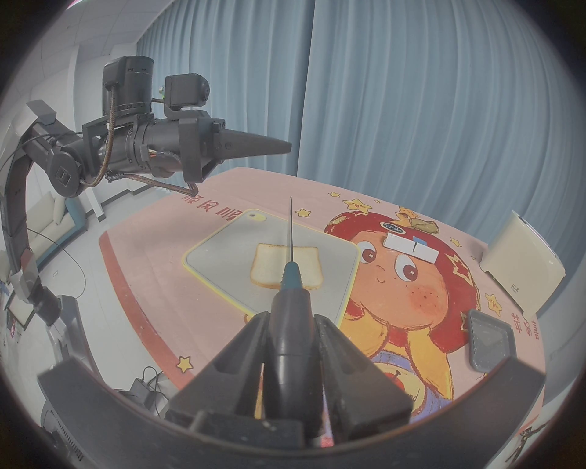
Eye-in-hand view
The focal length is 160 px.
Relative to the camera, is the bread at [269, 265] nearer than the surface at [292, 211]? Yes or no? yes
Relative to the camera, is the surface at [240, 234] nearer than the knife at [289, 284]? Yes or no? no
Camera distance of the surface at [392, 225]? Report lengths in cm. Its depth is about 35.3 cm.
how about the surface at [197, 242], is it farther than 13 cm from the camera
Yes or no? yes
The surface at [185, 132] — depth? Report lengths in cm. I'd estimate 8.6 cm.
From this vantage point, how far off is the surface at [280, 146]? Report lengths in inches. Its depth is about 5.8 in.
